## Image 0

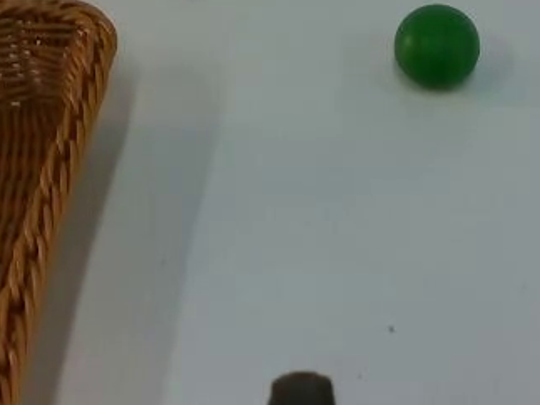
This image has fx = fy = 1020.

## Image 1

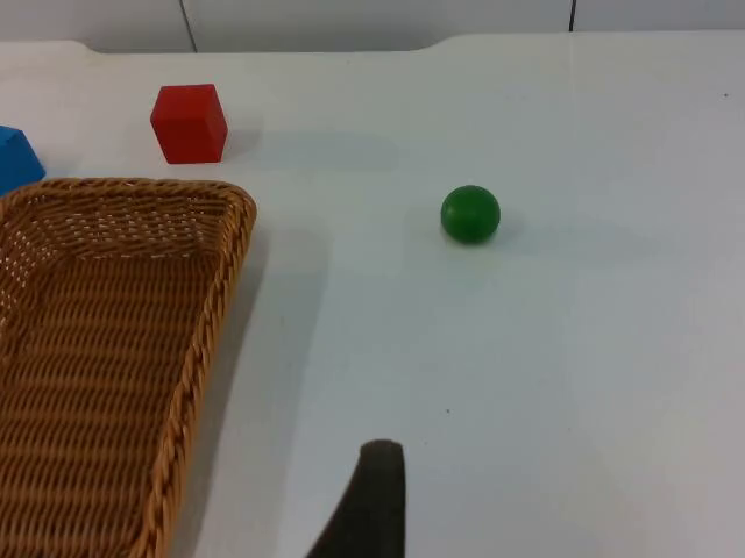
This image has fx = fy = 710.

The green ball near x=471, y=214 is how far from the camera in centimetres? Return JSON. {"result_cm": 51.5}
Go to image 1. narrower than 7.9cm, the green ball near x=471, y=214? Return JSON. {"result": true}
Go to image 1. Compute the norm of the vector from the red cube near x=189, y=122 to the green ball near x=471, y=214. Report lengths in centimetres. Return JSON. {"result_cm": 25.5}
